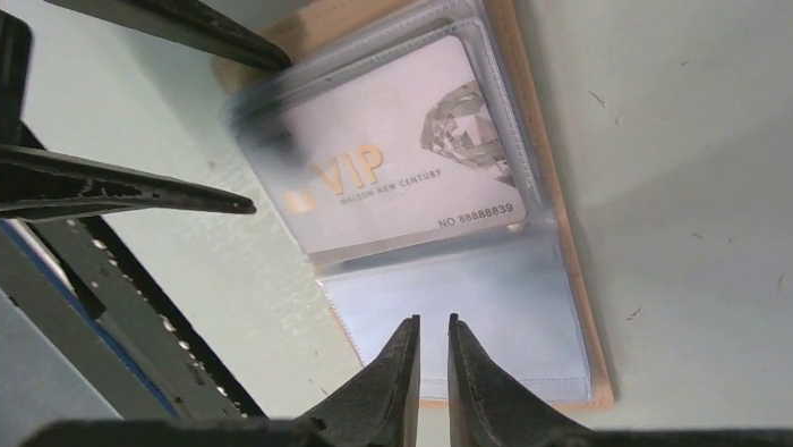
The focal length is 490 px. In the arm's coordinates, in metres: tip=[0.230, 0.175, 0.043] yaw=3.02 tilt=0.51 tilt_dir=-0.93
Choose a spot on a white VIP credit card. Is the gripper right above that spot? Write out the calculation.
White VIP credit card: at (378, 159)
Where the gripper would land: (460, 286)
Offset right in the picture ≈ -0.026 m
Offset up in the picture ≈ 0.044 m
Picture right, in the arm's axes = (cos(yaw), sin(yaw)) = (cos(3.02), sin(3.02)) = (-0.993, 0.121)
Picture up, in the arm's axes = (-sin(yaw), cos(yaw)) = (-0.121, -0.993)
Move = offset right · picture right + offset up · picture up = -0.026 · (-0.993, 0.121) + 0.044 · (-0.121, -0.993) = (0.020, -0.047) m
Goal = tip + move = (0.230, 0.175) + (0.020, -0.047) = (0.250, 0.128) m
Distance to move = √(0.020² + (-0.047)²) = 0.051 m
Lined up (within 0.02 m)? 0.051 ≥ 0.02, so no
